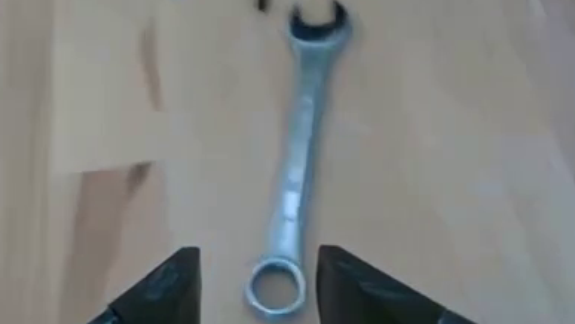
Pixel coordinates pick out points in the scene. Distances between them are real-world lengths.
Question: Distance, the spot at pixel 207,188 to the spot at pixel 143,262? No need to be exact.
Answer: 34 millimetres

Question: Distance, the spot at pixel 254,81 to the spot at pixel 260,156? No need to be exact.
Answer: 31 millimetres

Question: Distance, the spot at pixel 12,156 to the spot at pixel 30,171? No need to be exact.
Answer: 11 millimetres

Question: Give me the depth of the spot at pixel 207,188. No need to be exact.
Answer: 167 millimetres

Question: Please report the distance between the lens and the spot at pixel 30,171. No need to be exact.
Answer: 170 millimetres

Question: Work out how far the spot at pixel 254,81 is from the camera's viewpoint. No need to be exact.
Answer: 184 millimetres

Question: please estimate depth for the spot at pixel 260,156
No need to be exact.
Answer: 172 millimetres

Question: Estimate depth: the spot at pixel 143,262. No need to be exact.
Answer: 157 millimetres

